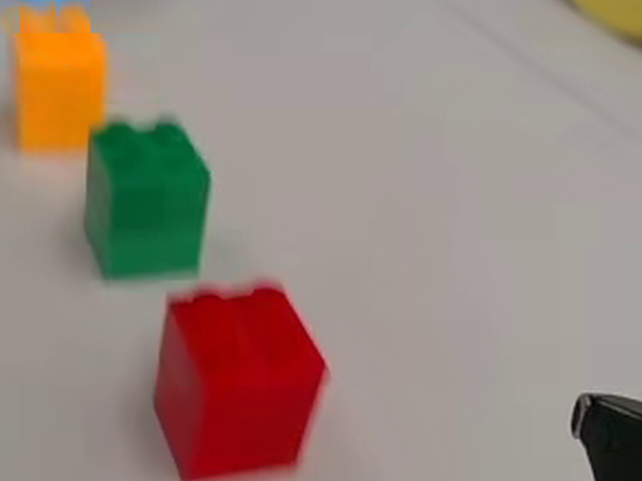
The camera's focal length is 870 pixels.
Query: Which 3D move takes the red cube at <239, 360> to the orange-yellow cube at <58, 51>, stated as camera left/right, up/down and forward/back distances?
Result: 6.0 cm to the left; 10.4 cm up; 9.8 cm forward.
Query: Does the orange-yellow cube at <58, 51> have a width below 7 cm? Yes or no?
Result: Yes.
